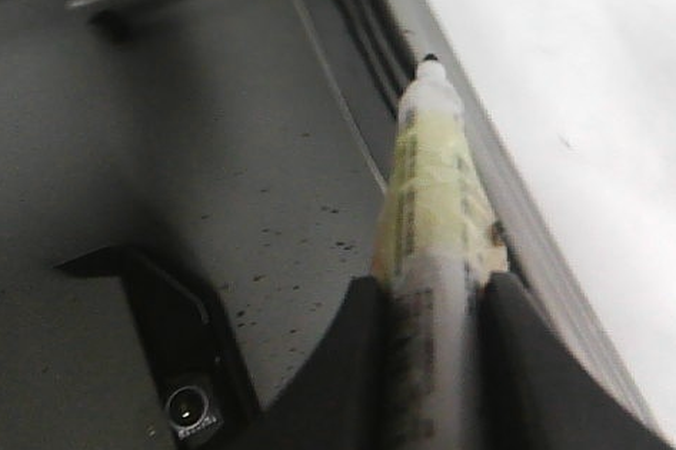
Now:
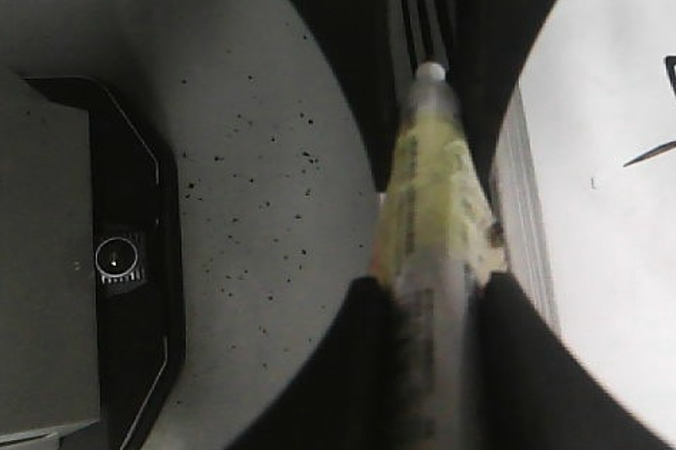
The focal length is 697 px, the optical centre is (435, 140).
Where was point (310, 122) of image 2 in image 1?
[334, 211]
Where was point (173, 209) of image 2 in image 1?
[230, 341]
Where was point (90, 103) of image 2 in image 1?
[121, 266]
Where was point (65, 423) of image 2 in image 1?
out of view
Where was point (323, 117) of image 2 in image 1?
[344, 205]
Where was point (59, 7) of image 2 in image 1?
[68, 189]
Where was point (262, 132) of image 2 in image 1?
[291, 238]
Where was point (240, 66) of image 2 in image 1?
[251, 184]
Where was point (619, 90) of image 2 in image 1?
[558, 48]
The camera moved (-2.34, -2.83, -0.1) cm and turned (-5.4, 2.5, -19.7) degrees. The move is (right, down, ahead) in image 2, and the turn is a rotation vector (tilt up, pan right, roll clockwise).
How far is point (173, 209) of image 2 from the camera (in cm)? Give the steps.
Same point in image 1: (230, 341)
Lens distortion: small
Without the rotation = (230, 341) rotated by (5.4, -2.5, 19.7) degrees = (156, 190)
Parallax in y = 190 - 209 = -19 px
Pixels from centre = 190 - 140 = 50 px
Depth = (focal length * move down - pixels from centre * move ahead) / parallax = (697 * (-2.83) - 50 * (-0.1)) / (-19) = (-1972.51 - (-5)) / (-19) = -1967.51 / (-19) = 103.6 cm
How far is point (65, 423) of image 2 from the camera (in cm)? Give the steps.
Same point in image 1: out of view, so can't triangulate
Estimated depth ≈ 71.3 cm
